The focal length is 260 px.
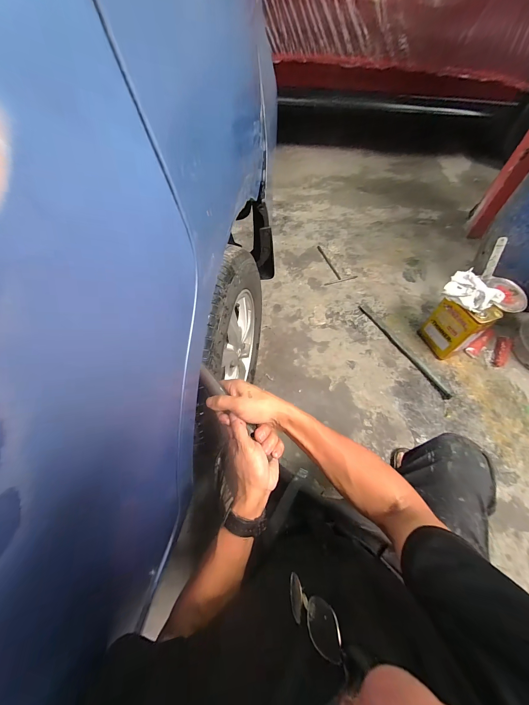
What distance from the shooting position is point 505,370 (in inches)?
44.88

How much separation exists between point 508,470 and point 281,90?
9.281 ft

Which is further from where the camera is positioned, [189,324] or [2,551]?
[189,324]

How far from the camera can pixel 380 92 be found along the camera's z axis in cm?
195.7

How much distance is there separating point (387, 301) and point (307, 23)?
1689 millimetres

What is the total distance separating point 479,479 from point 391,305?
1123 mm

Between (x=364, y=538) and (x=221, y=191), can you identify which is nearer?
(x=221, y=191)

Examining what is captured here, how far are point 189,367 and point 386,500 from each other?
33.2 centimetres

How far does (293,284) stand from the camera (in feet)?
4.79

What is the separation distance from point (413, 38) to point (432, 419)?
2110 mm

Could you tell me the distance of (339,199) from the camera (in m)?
1.99

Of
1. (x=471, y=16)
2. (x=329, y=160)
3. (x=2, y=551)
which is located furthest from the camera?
(x=329, y=160)

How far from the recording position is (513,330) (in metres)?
1.24

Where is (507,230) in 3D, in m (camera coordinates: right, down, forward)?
(1.034, -0.520, 1.108)

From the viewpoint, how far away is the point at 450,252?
5.095 ft

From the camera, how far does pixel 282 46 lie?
5.298ft

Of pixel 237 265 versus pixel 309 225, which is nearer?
pixel 237 265

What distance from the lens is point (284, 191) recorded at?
195.6cm

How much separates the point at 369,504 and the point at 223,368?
1.651 ft

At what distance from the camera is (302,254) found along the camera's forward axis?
1.61 metres

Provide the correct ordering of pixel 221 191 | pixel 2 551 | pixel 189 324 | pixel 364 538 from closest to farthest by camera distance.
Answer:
pixel 2 551 → pixel 189 324 → pixel 221 191 → pixel 364 538

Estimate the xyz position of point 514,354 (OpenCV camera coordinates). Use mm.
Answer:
(1107, 11, 1154)

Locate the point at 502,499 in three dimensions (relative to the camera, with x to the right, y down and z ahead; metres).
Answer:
(0.761, 0.470, 0.834)
